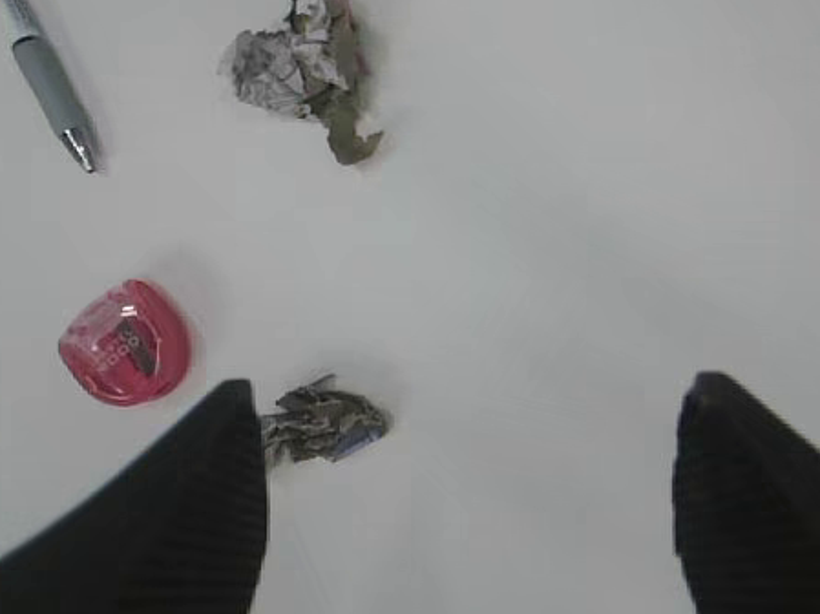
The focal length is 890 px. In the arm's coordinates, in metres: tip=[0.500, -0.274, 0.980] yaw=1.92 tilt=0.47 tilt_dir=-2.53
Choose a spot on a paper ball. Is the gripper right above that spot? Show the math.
Paper ball: pixel (324, 417)
Going straight down, the gripper lands at: (525, 299)
Gap right in the picture ≈ -0.067 m
Gap up in the picture ≈ -0.038 m
Picture right, in the arm's axes = (cos(yaw), sin(yaw)) = (cos(1.92), sin(1.92)) = (-0.342, 0.940)
Picture up, in the arm's axes = (-sin(yaw), cos(yaw)) = (-0.940, -0.342)
Move = gap right · picture right + gap up · picture up = -0.067 · (-0.342, 0.940) + (-0.038) · (-0.940, -0.342) = (0.059, -0.050) m
New position = tip + move = (0.500, -0.274) + (0.059, -0.050) = (0.559, -0.324) m
Distance to move = √(0.059² + (-0.050)²) = 0.077 m
Lined up (within 0.02 m)? 0.077 ≥ 0.02, so no
